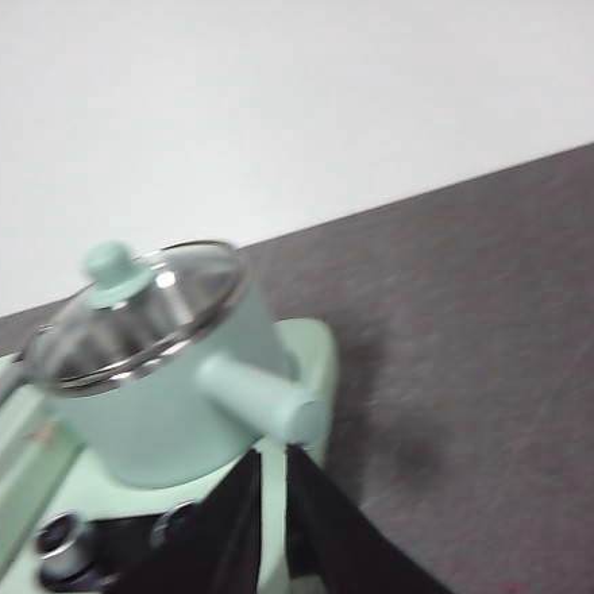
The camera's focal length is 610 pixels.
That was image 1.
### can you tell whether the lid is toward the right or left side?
left

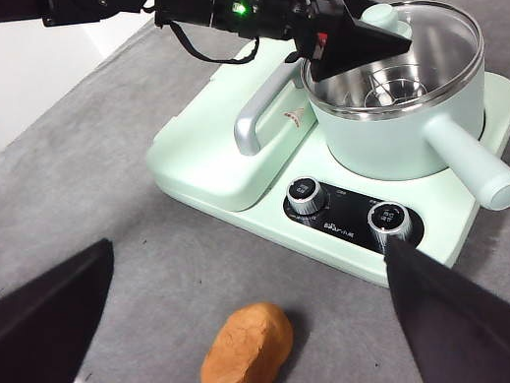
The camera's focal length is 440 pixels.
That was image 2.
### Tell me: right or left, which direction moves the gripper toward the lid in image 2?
right

